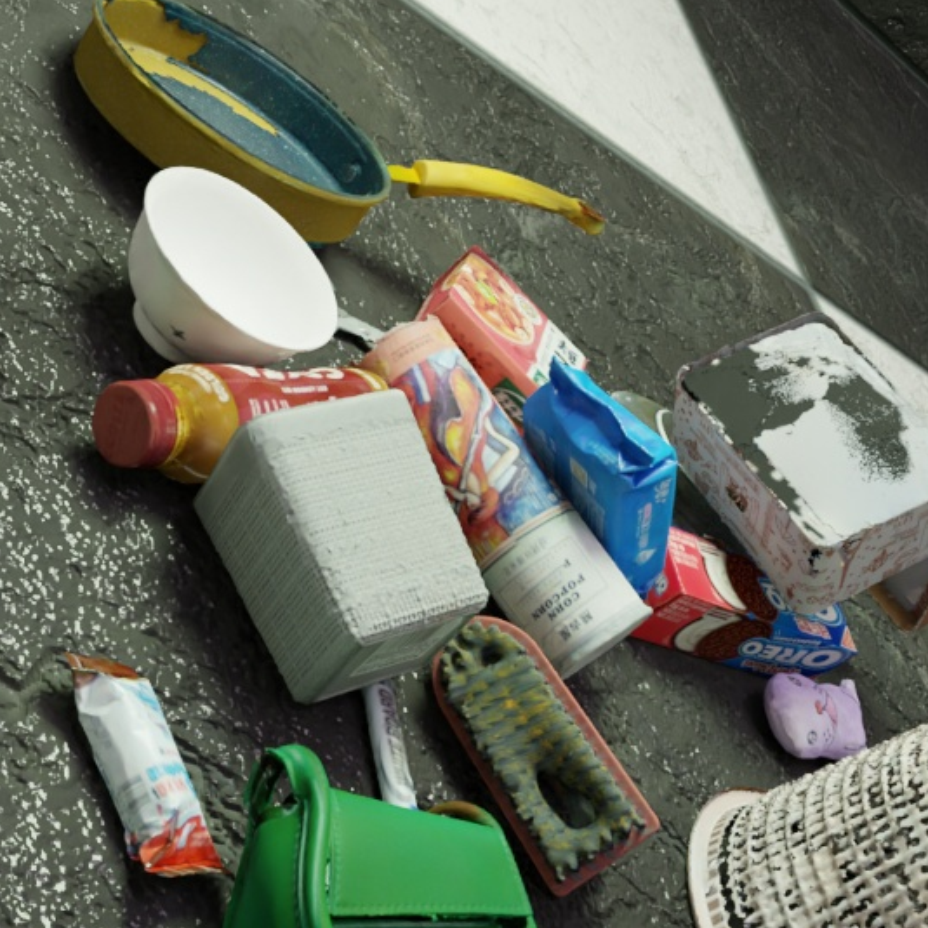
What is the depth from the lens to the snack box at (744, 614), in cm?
107.2
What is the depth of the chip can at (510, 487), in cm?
91.0
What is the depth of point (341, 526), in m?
0.70
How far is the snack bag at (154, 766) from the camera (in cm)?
62.9
